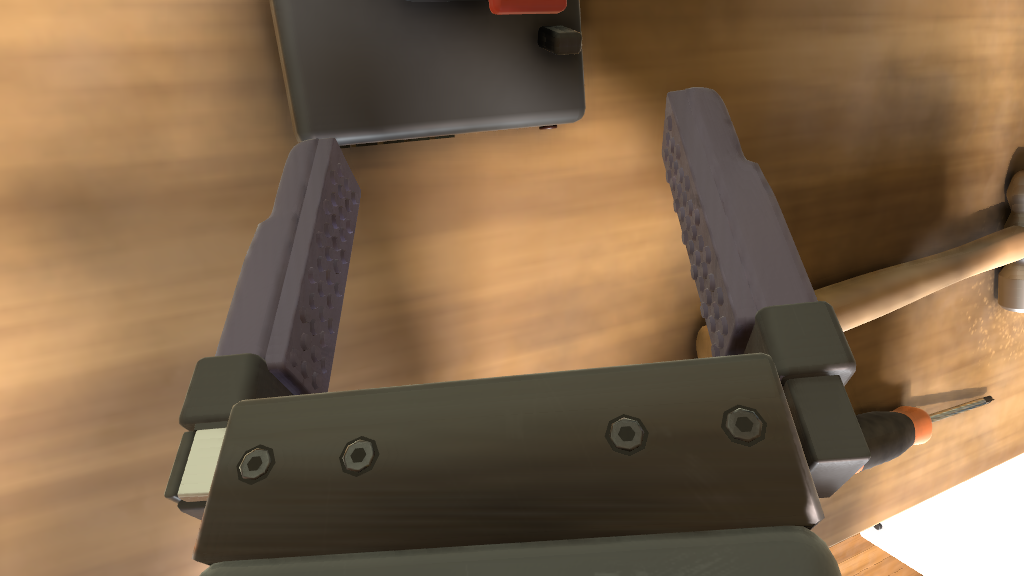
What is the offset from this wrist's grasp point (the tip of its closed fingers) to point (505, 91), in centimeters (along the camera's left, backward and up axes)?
(0.1, -10.6, 4.7)

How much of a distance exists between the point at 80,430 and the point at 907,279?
442 millimetres

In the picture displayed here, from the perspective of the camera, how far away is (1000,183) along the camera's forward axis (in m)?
0.422

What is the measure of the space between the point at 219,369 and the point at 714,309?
0.255 feet

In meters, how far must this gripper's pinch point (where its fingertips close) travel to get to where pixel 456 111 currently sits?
0.109

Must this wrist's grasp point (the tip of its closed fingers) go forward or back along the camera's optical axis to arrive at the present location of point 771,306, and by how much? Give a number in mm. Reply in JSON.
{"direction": "back", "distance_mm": 43}

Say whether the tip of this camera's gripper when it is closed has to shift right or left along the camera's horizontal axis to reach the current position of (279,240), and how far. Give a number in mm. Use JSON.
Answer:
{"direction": "left", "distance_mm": 40}

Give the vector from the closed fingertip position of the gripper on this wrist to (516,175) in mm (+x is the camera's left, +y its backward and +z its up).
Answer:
(-4, -143, 21)

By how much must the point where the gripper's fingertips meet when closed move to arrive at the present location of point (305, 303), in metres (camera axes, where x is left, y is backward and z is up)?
(0.034, 0.025, -0.034)

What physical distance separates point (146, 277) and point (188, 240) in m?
0.020

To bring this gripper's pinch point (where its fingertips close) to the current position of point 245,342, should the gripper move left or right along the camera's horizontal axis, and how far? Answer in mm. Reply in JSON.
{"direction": "left", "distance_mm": 41}

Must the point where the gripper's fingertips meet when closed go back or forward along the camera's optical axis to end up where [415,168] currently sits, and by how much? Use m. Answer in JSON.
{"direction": "forward", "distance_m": 0.124}

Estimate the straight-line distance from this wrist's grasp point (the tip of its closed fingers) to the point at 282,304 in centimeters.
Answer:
5.7

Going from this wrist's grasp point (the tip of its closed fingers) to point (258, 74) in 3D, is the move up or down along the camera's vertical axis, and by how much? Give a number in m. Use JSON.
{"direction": "up", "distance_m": 0.049}

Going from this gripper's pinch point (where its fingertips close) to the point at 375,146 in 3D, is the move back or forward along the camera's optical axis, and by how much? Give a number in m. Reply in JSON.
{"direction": "forward", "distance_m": 0.116}

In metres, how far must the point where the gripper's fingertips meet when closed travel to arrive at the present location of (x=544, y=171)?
0.152

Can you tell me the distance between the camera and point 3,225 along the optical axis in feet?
0.652

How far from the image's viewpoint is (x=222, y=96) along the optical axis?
0.710ft

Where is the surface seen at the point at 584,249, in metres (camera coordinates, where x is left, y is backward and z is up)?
(-0.036, -0.293, 0.019)

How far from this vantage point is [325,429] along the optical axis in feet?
0.236
